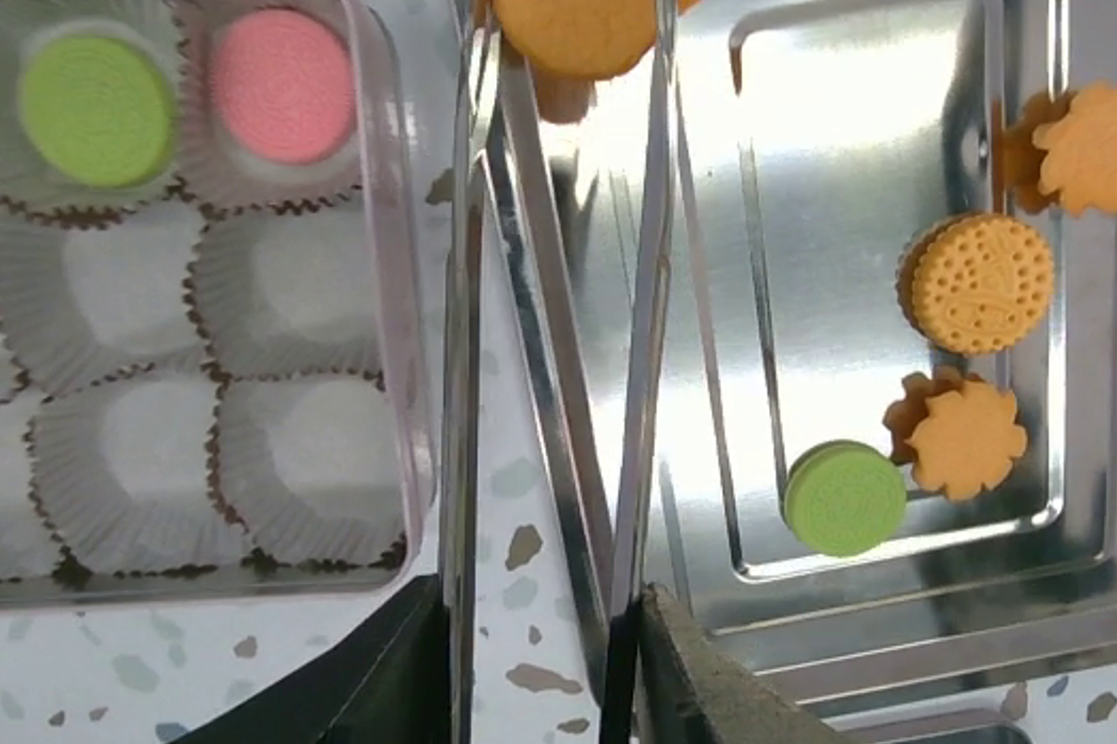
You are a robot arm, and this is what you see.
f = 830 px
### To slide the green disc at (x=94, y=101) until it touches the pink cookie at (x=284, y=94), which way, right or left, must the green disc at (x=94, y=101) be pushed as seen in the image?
right

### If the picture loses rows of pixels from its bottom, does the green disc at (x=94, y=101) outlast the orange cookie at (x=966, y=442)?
yes

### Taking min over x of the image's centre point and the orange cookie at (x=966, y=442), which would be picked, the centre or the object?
the centre

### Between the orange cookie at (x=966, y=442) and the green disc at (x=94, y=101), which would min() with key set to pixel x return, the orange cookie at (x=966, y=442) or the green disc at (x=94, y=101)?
the green disc

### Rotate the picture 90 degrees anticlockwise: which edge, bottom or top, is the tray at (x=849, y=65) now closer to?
top

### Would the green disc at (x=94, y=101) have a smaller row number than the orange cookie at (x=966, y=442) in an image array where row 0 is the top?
yes

